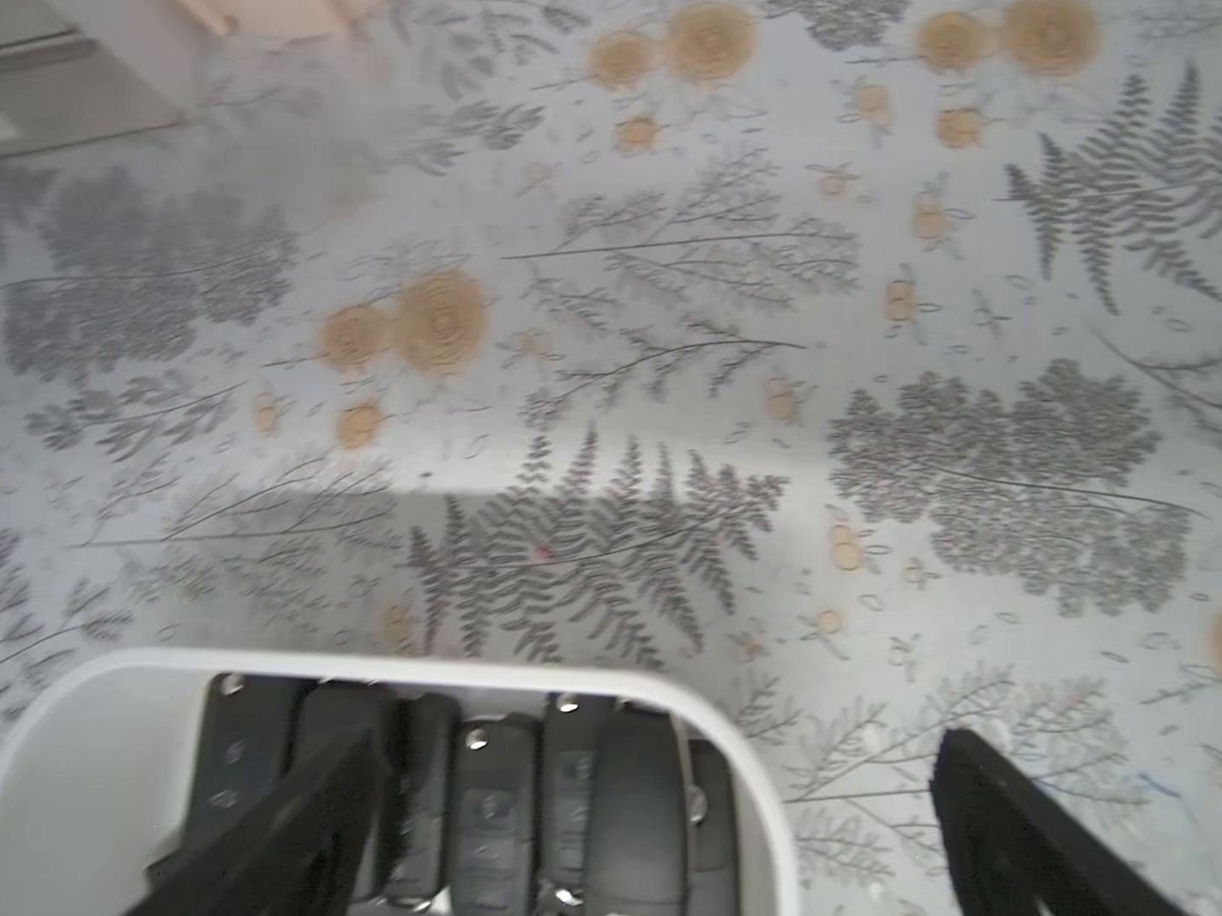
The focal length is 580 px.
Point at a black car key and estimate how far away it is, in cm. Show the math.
Pixel: (488, 838)
Opposite edges: (450, 822), (535, 824)
Apparent size = √((535 − 450)² + (824 − 822)²) = 85 px
Actual size ≈ 3.1 cm
Depth = focal length × actual size / apparent size = 580 × 3.1 / 85 = 21.2 cm
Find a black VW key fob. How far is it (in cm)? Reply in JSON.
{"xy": [414, 885], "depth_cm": 20.4}
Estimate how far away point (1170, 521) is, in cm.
21.2
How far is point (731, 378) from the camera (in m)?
0.24
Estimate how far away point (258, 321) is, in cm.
27.0
